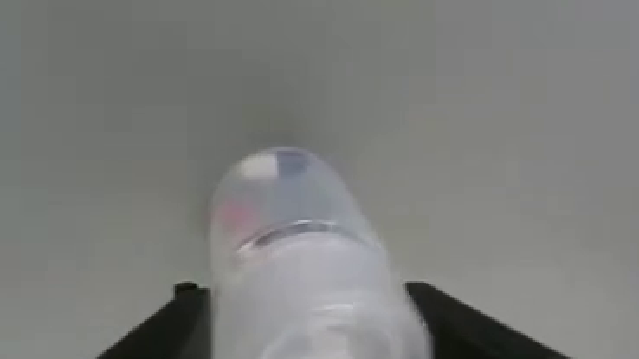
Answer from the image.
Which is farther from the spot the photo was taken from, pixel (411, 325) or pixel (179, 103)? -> Pixel (179, 103)
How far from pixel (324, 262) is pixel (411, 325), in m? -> 0.017m
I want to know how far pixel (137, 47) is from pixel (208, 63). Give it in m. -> 0.016m
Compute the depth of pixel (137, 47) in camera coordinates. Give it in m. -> 0.120m
